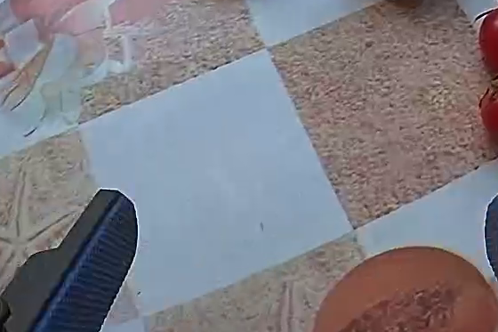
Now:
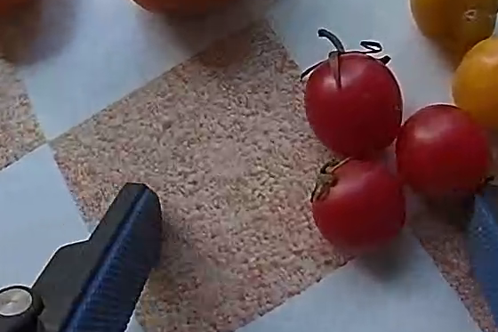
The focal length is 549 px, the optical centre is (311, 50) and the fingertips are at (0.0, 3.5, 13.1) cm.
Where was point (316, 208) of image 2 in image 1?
[484, 110]
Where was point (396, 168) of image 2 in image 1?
out of view
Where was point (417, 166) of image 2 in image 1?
out of view
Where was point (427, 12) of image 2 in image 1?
out of view
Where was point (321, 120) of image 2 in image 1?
[492, 48]
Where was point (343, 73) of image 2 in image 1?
out of view
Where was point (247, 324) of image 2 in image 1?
[421, 197]
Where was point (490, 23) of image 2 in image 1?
out of view
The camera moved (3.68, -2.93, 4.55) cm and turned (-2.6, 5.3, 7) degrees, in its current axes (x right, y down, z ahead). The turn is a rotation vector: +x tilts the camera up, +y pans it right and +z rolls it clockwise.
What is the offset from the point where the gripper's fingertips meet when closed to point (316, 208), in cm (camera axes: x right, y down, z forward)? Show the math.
Match in image 1: (484, 110)
Lens distortion: small
Corrected for the turn = (484, 110) rotated by (2.6, -5.3, -7) degrees = (434, 66)
Disparity in y = 66 − 208 = -142 px
Pixels from centre = 66 − 50 = 16 px
Depth = (focal length × move down − pixels from centre × move ahead) / disparity = (549 × (-2.93) − 16 × 4.55) / (-142) = (-1608.57 − 72.8) / (-142) = -1681.37 / (-142) = 11.8 cm
Right of the camera = (x − centre x) × depth / focal length = (316 − 311) × 11.8 / 549 = 0.1 cm
Down from the camera = (y − centre y) × depth / focal length = (208 − 50) × 11.8 / 549 = 3.4 cm
From the fingertips = (right, down, depth) − fingertips = (0.1, 3.4, 11.8) − (0.0, 3.5, 13.1) = (0.1, -0.1, -1.3) cm
If I closed now, would that point be between the fingertips? yes
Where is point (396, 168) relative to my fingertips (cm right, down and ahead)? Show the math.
Match in image 1: out of view, so can't triangulate
Estimated depth ≈ 11.8 cm
Right of the camera = (x − centre x) × depth / focal length = (396 − 311) × 11.8 / 549 = 1.8 cm
Down from the camera = (y − centre y) × depth / focal length = (168 − 50) × 11.8 / 549 = 2.5 cm
From the fingertips = (right, down, depth) − fingertips = (1.8, 2.5, 11.8) − (0.0, 3.5, 13.1) = (1.8, -1.0, -1.3) cm
If I closed now, would that point be between the fingertips? maybe
